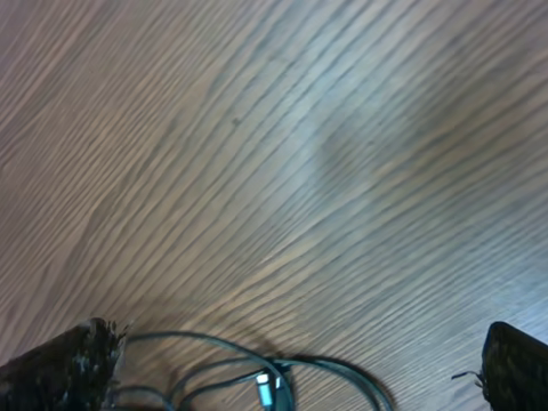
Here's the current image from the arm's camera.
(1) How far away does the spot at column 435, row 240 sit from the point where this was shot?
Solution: ~23.8 cm
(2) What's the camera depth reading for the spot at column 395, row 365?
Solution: ~27.2 cm
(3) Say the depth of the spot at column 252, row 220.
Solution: ~27.4 cm
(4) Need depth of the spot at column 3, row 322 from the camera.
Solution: ~38.7 cm
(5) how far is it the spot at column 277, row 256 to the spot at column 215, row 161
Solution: ~8.3 cm
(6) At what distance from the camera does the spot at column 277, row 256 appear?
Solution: ~27.6 cm
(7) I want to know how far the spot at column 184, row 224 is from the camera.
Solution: ~29.3 cm
